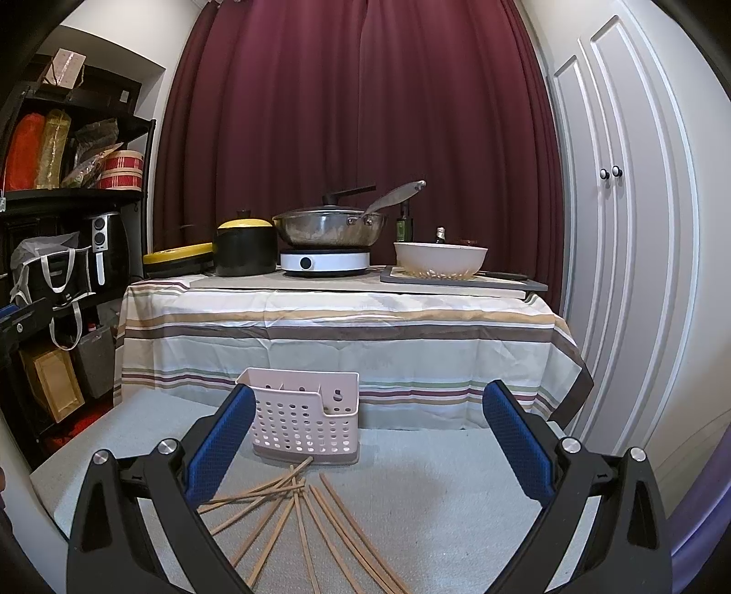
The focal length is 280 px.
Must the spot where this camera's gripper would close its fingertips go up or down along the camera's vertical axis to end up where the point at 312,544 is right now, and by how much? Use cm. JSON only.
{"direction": "down", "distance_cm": 25.9}

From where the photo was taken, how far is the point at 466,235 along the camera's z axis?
1006 mm

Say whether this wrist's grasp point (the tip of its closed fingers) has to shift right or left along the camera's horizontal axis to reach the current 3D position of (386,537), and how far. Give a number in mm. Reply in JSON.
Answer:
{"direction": "right", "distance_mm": 23}

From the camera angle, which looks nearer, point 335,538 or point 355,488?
point 335,538

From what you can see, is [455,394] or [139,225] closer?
[455,394]

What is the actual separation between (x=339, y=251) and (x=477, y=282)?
0.339 metres

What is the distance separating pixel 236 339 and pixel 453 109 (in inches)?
42.97

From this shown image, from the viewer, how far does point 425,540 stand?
0.260 metres

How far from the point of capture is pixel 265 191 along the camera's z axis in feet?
3.449

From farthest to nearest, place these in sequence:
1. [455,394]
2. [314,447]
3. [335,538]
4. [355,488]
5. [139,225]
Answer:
[139,225]
[455,394]
[314,447]
[355,488]
[335,538]

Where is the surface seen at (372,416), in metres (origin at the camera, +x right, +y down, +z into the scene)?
(0.011, 0.241, 0.600)

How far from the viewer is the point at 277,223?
705 millimetres

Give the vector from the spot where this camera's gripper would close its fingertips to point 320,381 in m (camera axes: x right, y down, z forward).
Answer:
(-0.077, 0.081, 0.307)

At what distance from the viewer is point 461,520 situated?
0.284 meters

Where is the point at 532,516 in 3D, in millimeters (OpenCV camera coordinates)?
(233, 293, 261)

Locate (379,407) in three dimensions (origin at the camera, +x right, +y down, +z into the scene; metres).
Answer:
(0.026, 0.219, 0.594)

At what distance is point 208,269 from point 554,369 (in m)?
1.042

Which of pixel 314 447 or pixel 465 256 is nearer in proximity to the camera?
pixel 314 447

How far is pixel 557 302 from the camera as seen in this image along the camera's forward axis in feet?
2.850

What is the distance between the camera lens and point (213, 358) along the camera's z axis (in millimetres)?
627

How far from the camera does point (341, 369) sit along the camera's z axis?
584 millimetres

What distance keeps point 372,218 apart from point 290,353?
1.224 ft

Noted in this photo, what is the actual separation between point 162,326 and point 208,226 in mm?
640

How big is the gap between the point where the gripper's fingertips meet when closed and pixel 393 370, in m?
0.453

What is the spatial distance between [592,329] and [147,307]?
146.5 cm

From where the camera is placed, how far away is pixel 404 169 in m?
0.960

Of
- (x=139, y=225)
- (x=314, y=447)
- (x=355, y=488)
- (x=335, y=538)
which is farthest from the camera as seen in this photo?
(x=139, y=225)
